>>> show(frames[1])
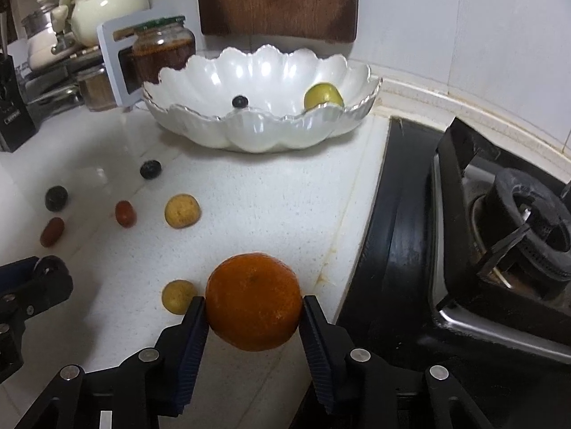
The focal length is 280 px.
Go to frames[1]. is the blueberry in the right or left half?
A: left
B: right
A
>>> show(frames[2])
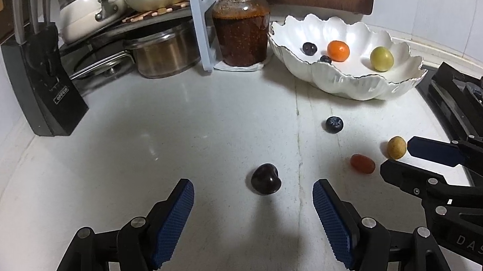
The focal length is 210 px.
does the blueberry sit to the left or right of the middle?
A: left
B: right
B
